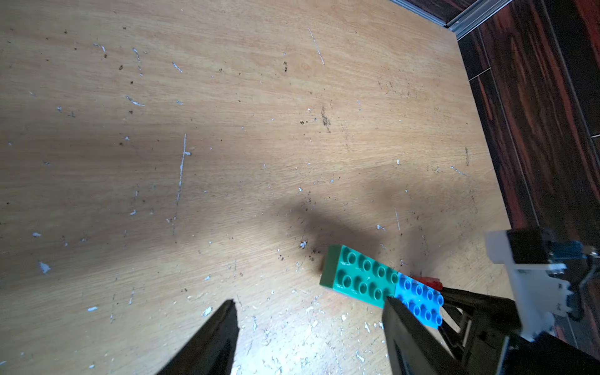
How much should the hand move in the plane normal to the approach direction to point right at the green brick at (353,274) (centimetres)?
3.6 centimetres right, 4.1 centimetres down
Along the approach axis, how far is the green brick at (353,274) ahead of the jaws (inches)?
2.2 inches
